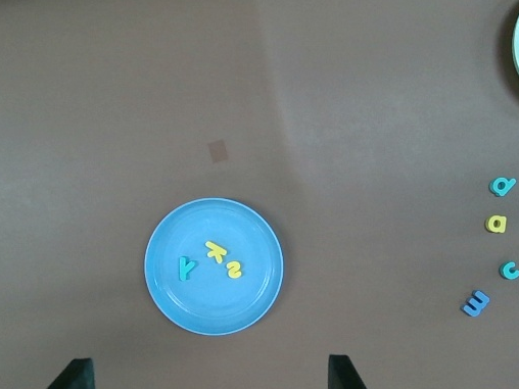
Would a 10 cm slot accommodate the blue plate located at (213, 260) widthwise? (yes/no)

no

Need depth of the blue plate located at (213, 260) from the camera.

Estimated at 58.1 cm.

